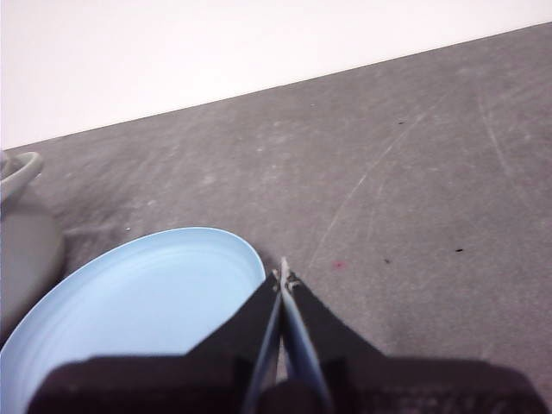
How far away along the pointing direction is the plate at (153, 295) from the gripper fingertips (centimetres)? Answer in JSON.
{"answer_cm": 15.9}
Shift the hand to face the plate at (153, 295): how much over and up or down (centimetres)? Answer in JSON. Count right and up as positive.
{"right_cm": -10.6, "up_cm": -11.4}
